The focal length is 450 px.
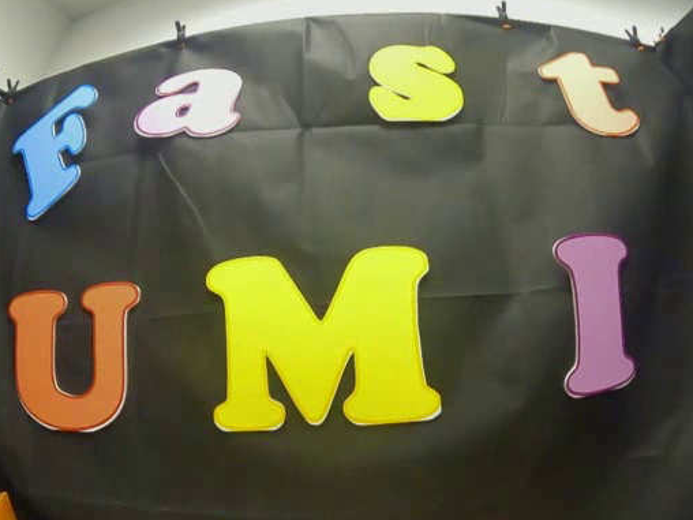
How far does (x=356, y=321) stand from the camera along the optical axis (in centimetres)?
69.0

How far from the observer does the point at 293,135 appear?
32.00 inches

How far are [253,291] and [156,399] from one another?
0.27m

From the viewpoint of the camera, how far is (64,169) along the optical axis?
816mm

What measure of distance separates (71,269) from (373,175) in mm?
610

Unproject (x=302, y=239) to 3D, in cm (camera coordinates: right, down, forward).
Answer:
(-7.5, -4.1, 74.3)

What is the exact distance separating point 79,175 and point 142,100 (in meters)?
0.23

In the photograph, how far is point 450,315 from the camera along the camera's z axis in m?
0.69

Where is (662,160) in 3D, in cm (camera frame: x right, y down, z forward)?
(68.3, -28.8, 76.6)

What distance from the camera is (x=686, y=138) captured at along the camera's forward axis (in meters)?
0.79

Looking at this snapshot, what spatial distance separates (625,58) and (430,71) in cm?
56.6

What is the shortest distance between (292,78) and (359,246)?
17.91 inches

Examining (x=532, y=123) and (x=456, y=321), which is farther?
(x=532, y=123)

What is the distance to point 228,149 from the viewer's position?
805 millimetres

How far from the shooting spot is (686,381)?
0.63 metres

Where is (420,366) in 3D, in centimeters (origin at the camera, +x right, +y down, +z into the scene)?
(11.8, 18.8, 66.4)

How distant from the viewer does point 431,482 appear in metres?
0.61

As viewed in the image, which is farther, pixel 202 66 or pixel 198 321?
pixel 202 66

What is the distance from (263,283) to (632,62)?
3.644 ft

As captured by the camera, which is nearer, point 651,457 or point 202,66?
point 651,457

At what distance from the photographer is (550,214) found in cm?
74.1
